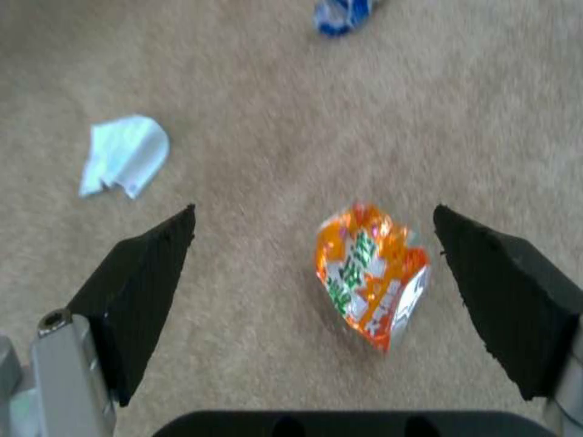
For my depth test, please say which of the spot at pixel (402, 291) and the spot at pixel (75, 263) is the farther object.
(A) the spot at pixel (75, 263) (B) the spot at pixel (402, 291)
A
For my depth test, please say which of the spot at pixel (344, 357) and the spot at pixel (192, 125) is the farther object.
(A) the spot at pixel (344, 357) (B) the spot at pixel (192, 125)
B
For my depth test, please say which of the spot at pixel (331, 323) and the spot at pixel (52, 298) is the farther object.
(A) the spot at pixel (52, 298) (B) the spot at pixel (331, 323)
A
